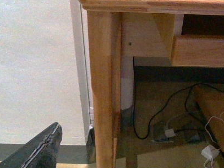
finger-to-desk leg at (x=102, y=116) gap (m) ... 0.346
